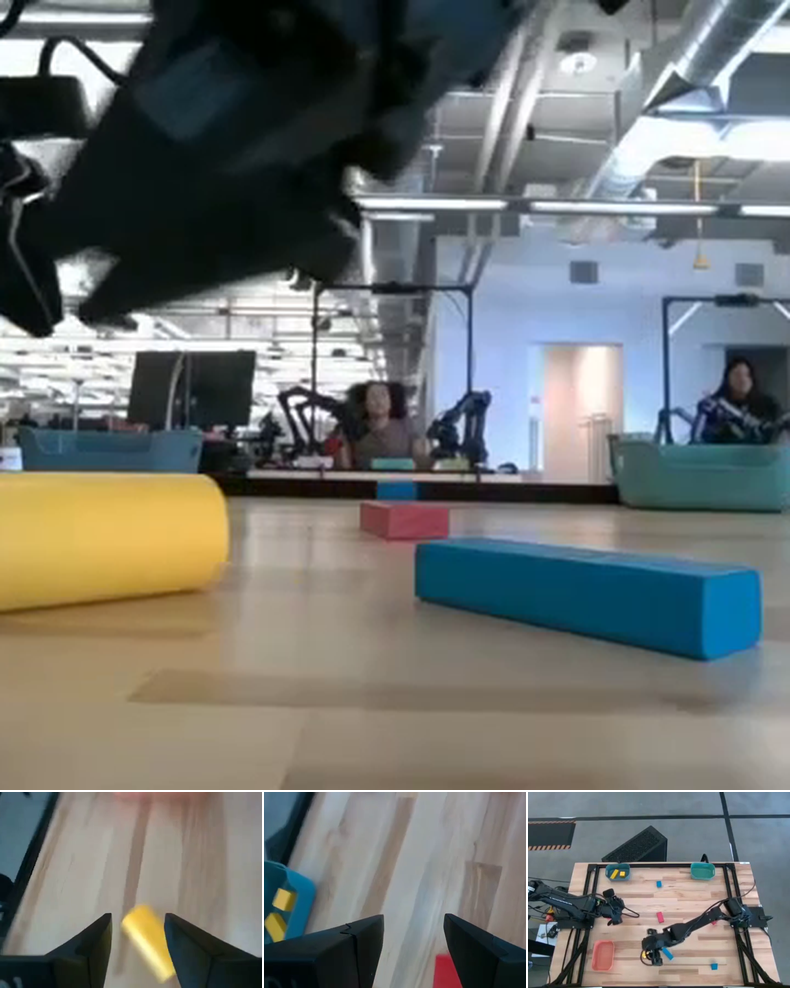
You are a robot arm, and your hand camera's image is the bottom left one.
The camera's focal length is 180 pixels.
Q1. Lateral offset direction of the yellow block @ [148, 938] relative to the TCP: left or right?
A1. right

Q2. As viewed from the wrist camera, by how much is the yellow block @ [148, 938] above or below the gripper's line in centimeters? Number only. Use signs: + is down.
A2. +3.5

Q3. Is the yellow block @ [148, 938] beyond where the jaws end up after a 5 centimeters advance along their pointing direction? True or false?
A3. false

